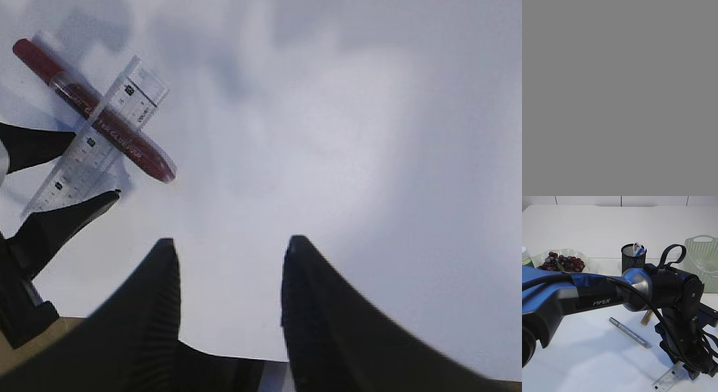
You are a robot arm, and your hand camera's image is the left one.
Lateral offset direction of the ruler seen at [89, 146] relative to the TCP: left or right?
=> Going by the photo, left.
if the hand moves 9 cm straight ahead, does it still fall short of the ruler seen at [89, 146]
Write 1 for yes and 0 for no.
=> 1
